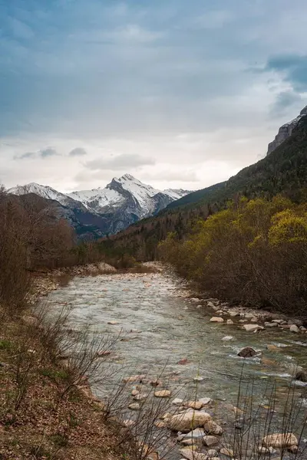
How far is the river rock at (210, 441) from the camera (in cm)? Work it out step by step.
Opposite edges: (202, 441), (219, 441)
Actual size ≈ 30.5 cm
Apparent size = 219 − 202 = 17 px
Focal length ≈ 370 px
Distance = focal length × actual size / apparent size = 370 × 30.5 / 17 = 663.8 cm
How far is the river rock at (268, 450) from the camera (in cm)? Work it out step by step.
Opposite edges: (257, 449), (276, 451)
Actual size ≈ 31.0 cm
Apparent size = √((276 − 257)² + (451 − 449)²) = 19 px
Distance = focal length × actual size / apparent size = 370 × 31.0 / 19 = 603.7 cm
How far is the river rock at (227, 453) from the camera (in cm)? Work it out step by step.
Opposite edges: (220, 450), (234, 457)
Actual size ≈ 27.4 cm
Apparent size = √((234 − 220)² + (457 − 450)²) = 16 px
Distance = focal length × actual size / apparent size = 370 × 27.4 / 16 = 633.6 cm
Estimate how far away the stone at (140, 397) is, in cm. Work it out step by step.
Opposite edges: (133, 397), (147, 397)
Actual size ≈ 32.2 cm
Apparent size = 147 − 133 = 14 px
Distance = focal length × actual size / apparent size = 370 × 32.2 / 14 = 851.0 cm
